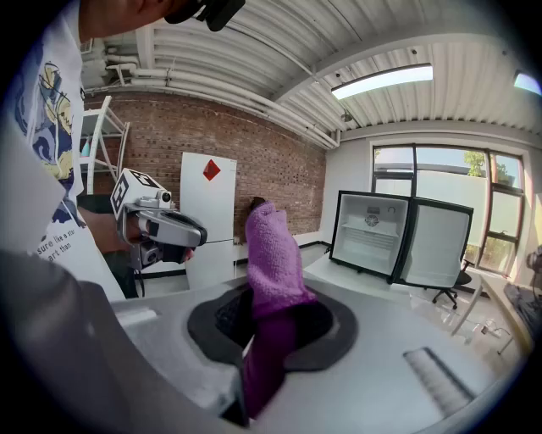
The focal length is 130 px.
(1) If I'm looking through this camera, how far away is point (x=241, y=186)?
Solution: 1.78 m
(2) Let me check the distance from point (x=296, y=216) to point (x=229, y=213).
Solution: 1.64 m
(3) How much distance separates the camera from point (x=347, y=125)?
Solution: 2.04 m
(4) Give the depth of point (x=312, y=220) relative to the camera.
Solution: 2.88 m
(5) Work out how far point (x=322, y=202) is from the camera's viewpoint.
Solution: 3.01 m
